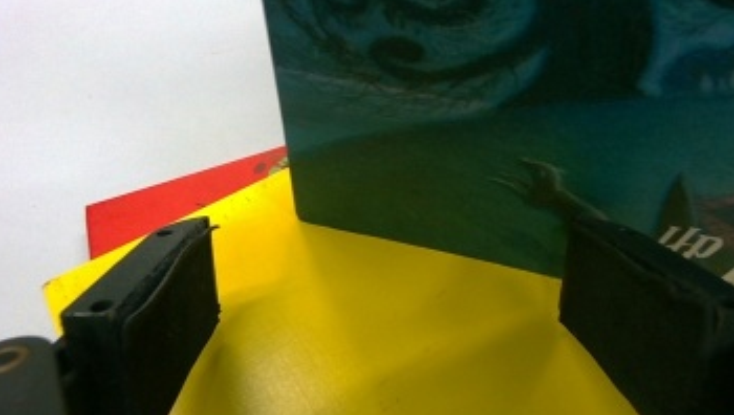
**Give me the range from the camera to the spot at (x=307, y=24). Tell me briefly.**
The spot at (x=307, y=24) appears at a camera distance of 8.5 cm.

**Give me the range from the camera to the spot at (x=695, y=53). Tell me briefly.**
The spot at (x=695, y=53) appears at a camera distance of 7.1 cm.

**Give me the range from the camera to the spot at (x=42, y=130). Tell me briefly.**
The spot at (x=42, y=130) appears at a camera distance of 17.7 cm.

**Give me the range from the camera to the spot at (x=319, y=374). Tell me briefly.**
The spot at (x=319, y=374) appears at a camera distance of 9.7 cm.

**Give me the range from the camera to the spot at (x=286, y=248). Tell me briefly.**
The spot at (x=286, y=248) appears at a camera distance of 11.6 cm.

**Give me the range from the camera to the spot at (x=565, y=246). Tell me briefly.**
The spot at (x=565, y=246) appears at a camera distance of 9.4 cm.

